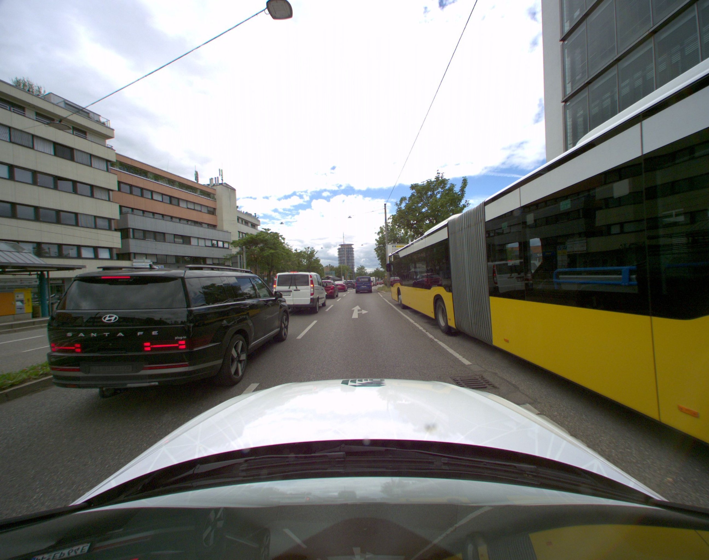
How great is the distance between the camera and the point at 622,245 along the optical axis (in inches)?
181

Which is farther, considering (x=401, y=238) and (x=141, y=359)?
(x=401, y=238)

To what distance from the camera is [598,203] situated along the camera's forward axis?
4.30 m

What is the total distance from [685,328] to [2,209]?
50.3 meters

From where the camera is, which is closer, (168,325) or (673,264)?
(673,264)

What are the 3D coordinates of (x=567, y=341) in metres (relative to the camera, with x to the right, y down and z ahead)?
(2.35, 0.70, 3.00)

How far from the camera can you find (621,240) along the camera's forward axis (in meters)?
4.65

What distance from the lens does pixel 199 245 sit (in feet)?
175

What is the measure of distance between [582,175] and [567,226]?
3761 mm

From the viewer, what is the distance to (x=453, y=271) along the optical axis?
6.12 metres

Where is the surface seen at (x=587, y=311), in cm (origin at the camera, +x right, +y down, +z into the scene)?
(232, 34, 270)

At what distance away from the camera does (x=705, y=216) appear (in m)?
3.55

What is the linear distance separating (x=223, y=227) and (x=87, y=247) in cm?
2851

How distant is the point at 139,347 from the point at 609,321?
469 cm

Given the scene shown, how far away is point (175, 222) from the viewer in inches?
1919

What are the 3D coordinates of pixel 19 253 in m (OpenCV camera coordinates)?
(-23.45, -1.72, 18.30)

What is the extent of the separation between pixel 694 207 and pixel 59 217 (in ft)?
156

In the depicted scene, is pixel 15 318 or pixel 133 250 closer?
pixel 15 318

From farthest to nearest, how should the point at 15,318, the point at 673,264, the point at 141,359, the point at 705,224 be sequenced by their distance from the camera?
the point at 15,318, the point at 705,224, the point at 141,359, the point at 673,264

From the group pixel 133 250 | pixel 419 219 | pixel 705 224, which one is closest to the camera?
pixel 705 224

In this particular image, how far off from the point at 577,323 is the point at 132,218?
55.0 metres

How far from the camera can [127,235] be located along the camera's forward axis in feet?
136

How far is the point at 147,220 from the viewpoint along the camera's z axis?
43.5 m
